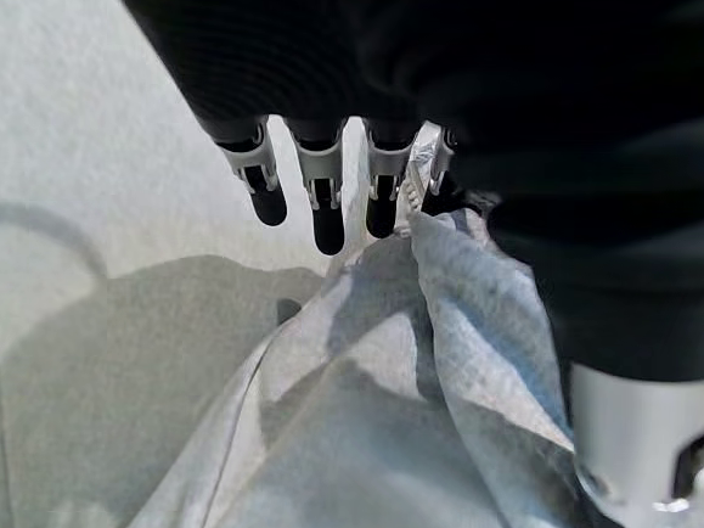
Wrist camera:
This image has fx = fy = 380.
1. Figure out the depth difference between the spot at (163,346) and the closer spot at (523,196)
Roughly is fine. Use a full sentence.
Compared with the spot at (523,196), the spot at (163,346) is farther from the lens by 18 cm.
2. Figure out the depth difference between the spot at (326,189) and the closer spot at (401,11)
Roughly is fine. Use a full sentence.
Compared with the spot at (401,11), the spot at (326,189) is farther from the lens by 10 cm.
3. Figure out the depth difference between the spot at (538,391) and the closer spot at (333,72)
Roughly is fine. Use a full sentence.
Compared with the spot at (333,72), the spot at (538,391) is farther from the lens by 4 cm.
4. Give me the depth of the spot at (127,293). Roughly is fine. Use a full sentence.
In this image, the depth of the spot at (127,293) is roughly 24 cm.
5. Could you work out the distance between the spot at (538,391) and the spot at (163,346)? Roughly is fine. Use a full sentence.
The real-world distance between the spot at (538,391) and the spot at (163,346) is approximately 22 cm.
6. The spot at (333,72) is how far from the spot at (127,293)? Roughly is fine. Use a full sentence.
Between the spot at (127,293) and the spot at (333,72), the distance is 22 cm.
7. Determine the distance from the spot at (523,196) to the spot at (401,11). Roughly is fine. Reply in plain English.
Straight-line distance, the spot at (523,196) to the spot at (401,11): 3 cm.
